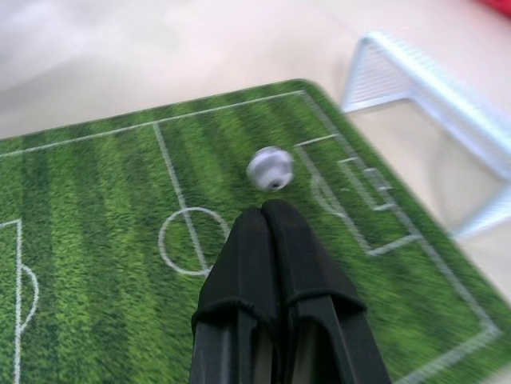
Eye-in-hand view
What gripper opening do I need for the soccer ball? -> It measures about 2.3 cm.
